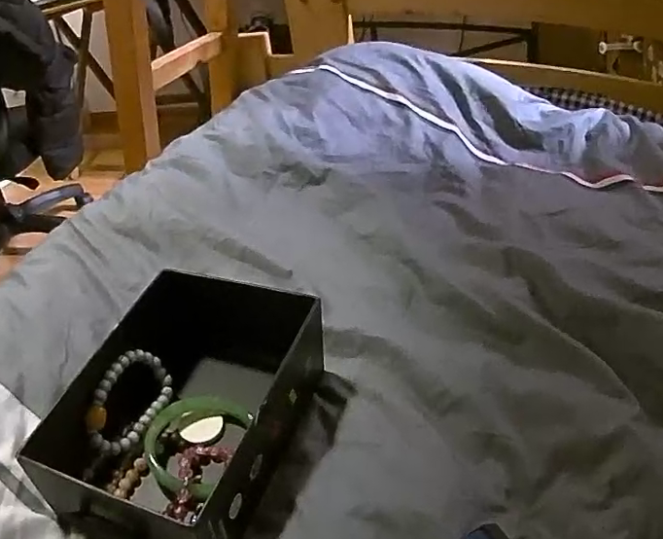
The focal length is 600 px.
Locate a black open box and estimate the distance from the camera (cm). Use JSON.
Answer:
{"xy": [264, 439], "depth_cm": 32.4}

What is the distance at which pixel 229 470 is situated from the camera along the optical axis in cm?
28.4

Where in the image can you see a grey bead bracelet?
(135, 386)

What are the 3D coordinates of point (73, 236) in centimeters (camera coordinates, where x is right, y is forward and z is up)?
(-22.3, 49.3, 3.3)

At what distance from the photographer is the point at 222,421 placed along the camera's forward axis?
0.38m

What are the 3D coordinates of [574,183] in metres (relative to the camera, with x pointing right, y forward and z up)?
(0.259, 0.601, 0.097)

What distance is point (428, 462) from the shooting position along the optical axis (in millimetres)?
346

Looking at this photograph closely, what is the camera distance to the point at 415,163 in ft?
2.01

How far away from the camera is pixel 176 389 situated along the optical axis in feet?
1.34

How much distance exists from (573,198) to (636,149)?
0.15m

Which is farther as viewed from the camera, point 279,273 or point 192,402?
point 279,273

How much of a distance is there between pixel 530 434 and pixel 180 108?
238.7cm

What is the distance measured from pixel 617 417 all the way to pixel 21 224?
1.72 m

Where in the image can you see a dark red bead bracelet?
[201,456]

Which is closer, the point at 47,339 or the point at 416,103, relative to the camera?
the point at 47,339

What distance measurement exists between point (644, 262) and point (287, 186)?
1.076 feet

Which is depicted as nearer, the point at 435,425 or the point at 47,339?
the point at 435,425

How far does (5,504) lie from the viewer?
0.31m

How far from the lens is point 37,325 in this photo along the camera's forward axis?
0.41 meters

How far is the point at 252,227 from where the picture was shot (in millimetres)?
518
